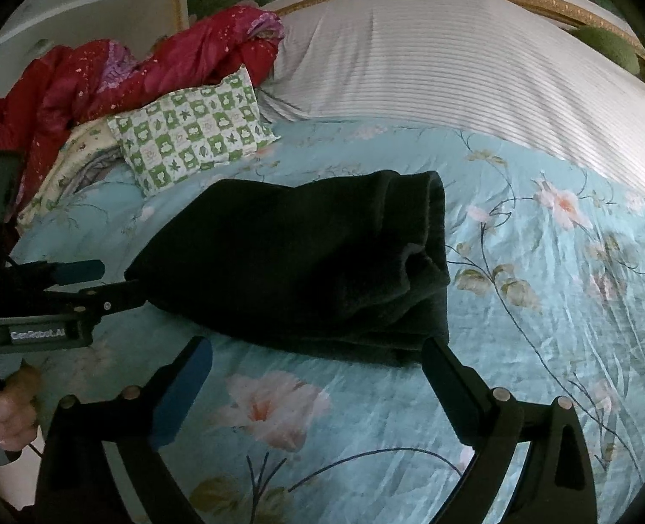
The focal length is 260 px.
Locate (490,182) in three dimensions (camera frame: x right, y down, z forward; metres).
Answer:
(0.235, -0.111, 0.303)

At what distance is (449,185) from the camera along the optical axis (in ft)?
1.022

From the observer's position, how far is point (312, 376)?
14.8cm

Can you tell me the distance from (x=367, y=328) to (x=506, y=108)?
495mm

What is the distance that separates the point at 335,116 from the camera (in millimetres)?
560

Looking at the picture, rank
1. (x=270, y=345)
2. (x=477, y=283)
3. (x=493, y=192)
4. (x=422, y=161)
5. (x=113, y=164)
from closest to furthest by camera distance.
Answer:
(x=270, y=345) < (x=477, y=283) < (x=493, y=192) < (x=422, y=161) < (x=113, y=164)

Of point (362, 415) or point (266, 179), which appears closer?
point (362, 415)

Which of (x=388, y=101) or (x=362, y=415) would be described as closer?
(x=362, y=415)

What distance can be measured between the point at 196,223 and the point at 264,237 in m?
0.079

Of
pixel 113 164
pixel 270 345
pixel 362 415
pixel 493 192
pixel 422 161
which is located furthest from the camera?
pixel 113 164

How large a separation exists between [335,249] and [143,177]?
1.551 feet

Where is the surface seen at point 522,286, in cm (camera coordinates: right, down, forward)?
(17.2, 2.0, 17.8)

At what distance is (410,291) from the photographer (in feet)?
0.404

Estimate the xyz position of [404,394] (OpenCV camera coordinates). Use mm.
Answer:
(48, 75, 132)

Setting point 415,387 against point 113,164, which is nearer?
point 415,387

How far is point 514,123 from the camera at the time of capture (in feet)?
1.121

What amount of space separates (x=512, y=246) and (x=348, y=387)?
215 mm

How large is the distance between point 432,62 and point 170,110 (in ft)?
1.771

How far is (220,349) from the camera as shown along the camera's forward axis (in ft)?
0.545

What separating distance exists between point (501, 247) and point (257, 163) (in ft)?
1.419

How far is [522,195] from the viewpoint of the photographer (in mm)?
277

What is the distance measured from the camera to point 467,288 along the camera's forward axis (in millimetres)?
188

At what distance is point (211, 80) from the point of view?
1.628ft
